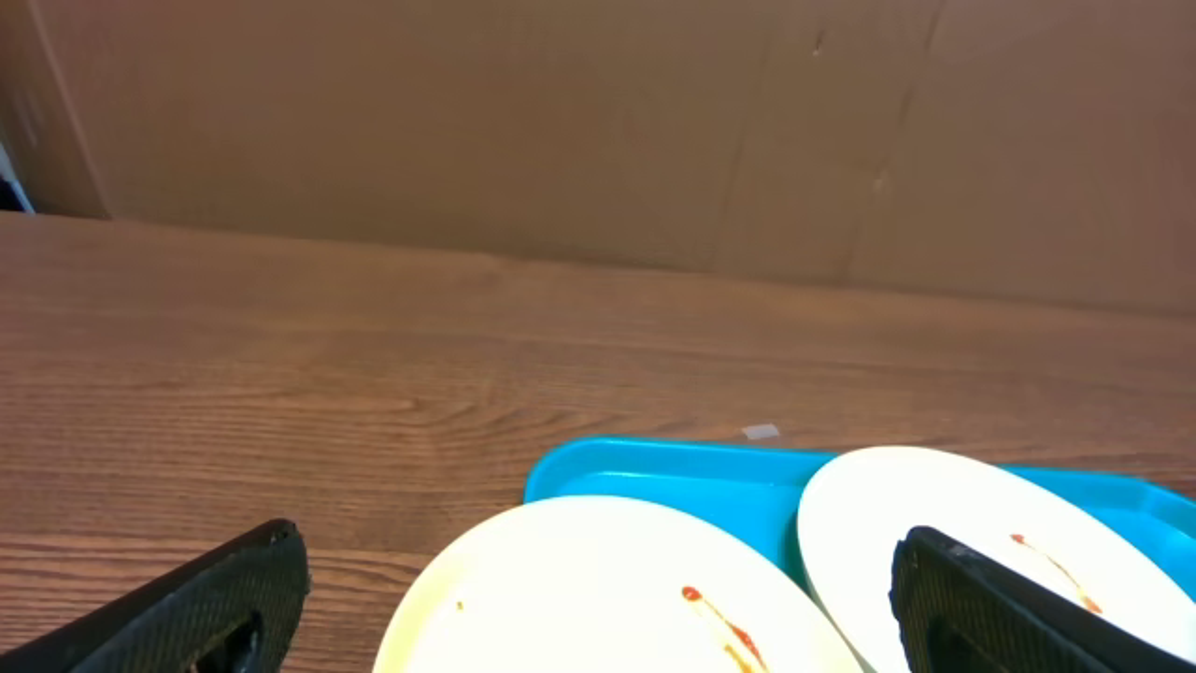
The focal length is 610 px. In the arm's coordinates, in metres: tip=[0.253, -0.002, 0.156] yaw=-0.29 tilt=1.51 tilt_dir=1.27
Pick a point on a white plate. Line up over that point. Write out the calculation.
White plate: pixel (550, 595)
Spot straight below the gripper: below the picture
Gap right in the picture ≈ -0.003 m
Gap up in the picture ≈ 0.110 m
Picture right, in the arm's axes = (cos(yaw), sin(yaw)) = (cos(-0.29), sin(-0.29)) = (0.958, -0.286)
Picture up, in the arm's axes = (-sin(yaw), cos(yaw)) = (0.286, 0.958)
Move = gap right * picture right + gap up * picture up = -0.003 * (0.958, -0.286) + 0.110 * (0.286, 0.958) = (0.029, 0.106) m
Target = tip + move = (0.253, -0.002) + (0.029, 0.106) = (0.282, 0.104) m
Distance to move = sqrt(0.029^2 + 0.106^2) = 0.110 m
Already lined up (within 0.02 m)? 0.110 >= 0.02, so no
